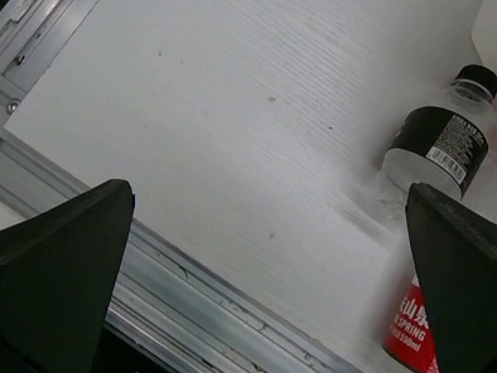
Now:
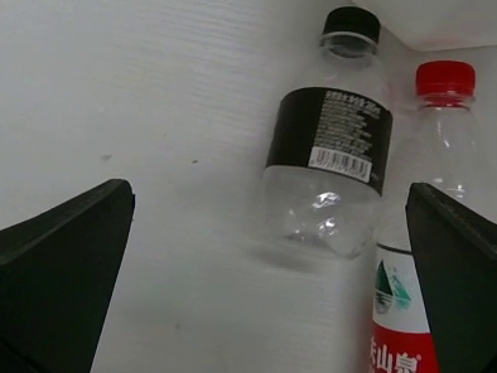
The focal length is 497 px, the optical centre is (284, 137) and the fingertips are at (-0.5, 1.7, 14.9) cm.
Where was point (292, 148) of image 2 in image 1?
[414, 142]
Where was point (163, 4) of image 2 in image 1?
[352, 12]
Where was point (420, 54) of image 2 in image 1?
out of view
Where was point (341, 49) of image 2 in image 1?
[468, 92]
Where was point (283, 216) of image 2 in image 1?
[390, 184]
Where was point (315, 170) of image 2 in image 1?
[430, 162]
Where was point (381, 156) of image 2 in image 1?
[472, 171]
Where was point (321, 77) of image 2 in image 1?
[447, 105]
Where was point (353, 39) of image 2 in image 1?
[478, 89]
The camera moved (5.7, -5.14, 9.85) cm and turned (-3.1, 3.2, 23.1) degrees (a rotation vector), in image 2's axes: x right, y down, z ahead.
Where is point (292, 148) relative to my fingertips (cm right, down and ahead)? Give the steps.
Same point in image 1: (414, 142)
Lens distortion: small
Without the rotation = (414, 142) rotated by (3.1, -3.2, -23.1) degrees = (372, 70)
Parallax in x = 372 - 292 = 80 px
Pixels from centre = 372 - 284 = 88 px
Depth = (focal length * move right - pixels from centre * move ahead) / parallax = (497 * 5.7 - 88 * 9.85) / 80 = (2832.9 - 866.8) / 80 = 1966.1 / 80 = 24.6 cm
Right of the camera = (x - centre x) * depth / focal length = (292 - 284) * 24.6 / 497 = 0.4 cm
Down from the camera = (y - centre y) * depth / focal length = (148 - 137) * 24.6 / 497 = 0.5 cm
Offset = (right, down, depth) - fingertips = (0.4, 0.5, 24.6) - (-0.5, 1.7, 14.9) = (0.9, -1.2, 9.7) cm
Is that point where the fingertips would close? no
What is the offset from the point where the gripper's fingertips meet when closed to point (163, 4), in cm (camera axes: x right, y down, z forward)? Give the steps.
Same point in image 1: (352, 12)
Lens distortion: small
Without the rotation = (352, 12) rotated by (3.1, -3.2, -23.1) degrees = (265, -27)
Parallax in x = 265 - 163 = 102 px
Pixels from centre = 265 - 284 = -19 px
Depth = (focal length * move right - pixels from centre * move ahead) / parallax = (497 * 5.7 - (-19) * 9.85) / 102 = (2832.9 - (-187.15)) / 102 = 3020.05 / 102 = 29.6 cm
Right of the camera = (x - centre x) * depth / focal length = (163 - 284) * 29.6 / 497 = -7.2 cm
Down from the camera = (y - centre y) * depth / focal length = (4 - 137) * 29.6 / 497 = -7.9 cm
Offset = (right, down, depth) - fingertips = (-7.2, -7.9, 29.6) - (-0.5, 1.7, 14.9) = (-6.7, -9.6, 14.7) cm
Is that point where the fingertips would close? no
